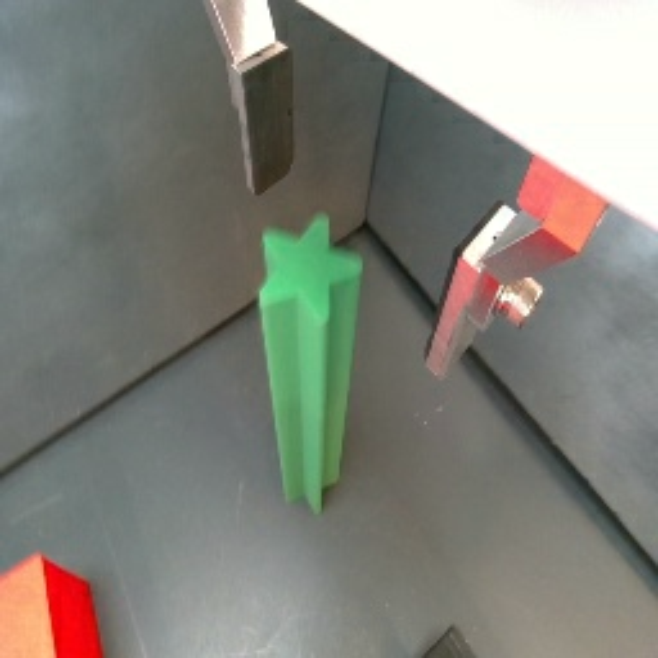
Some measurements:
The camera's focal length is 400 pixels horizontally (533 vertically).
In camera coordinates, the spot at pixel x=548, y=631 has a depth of 0.22 m.
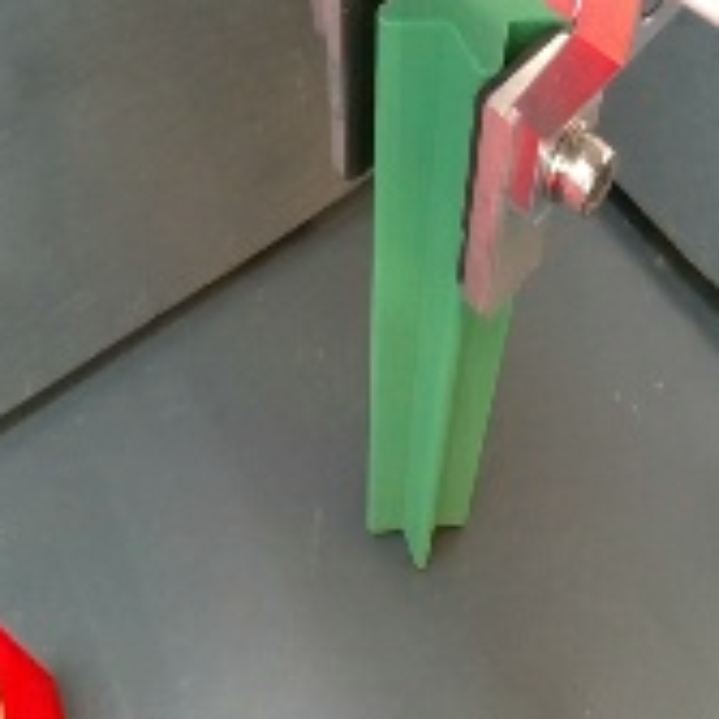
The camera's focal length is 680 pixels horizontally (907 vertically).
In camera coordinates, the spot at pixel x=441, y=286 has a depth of 0.16 m.
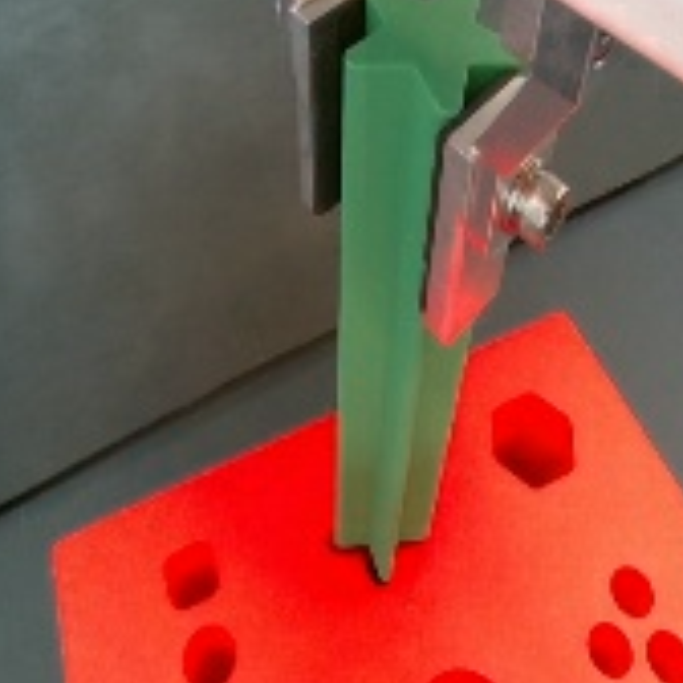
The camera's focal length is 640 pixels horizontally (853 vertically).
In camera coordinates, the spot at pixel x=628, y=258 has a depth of 0.38 m.
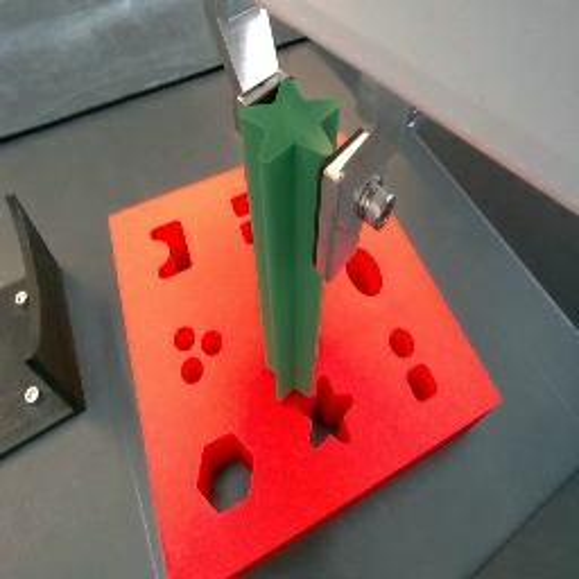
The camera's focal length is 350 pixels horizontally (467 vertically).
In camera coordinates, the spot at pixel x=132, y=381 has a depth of 0.29 m.
